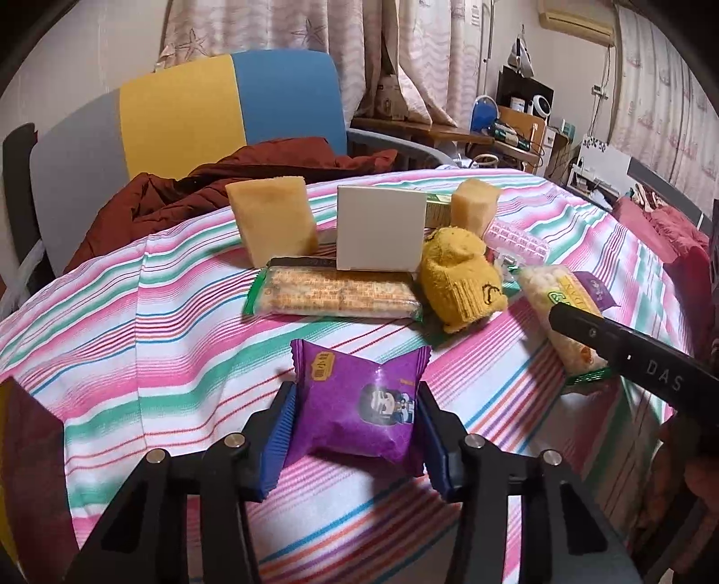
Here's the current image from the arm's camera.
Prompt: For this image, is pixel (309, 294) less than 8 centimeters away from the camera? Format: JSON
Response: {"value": false}

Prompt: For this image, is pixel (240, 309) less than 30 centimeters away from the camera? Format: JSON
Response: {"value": true}

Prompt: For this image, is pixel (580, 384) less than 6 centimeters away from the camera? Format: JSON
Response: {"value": false}

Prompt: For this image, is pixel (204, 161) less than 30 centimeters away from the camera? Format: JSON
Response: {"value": false}

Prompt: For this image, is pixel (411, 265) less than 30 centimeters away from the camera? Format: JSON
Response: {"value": true}

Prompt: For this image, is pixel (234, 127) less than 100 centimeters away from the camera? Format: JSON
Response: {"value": true}

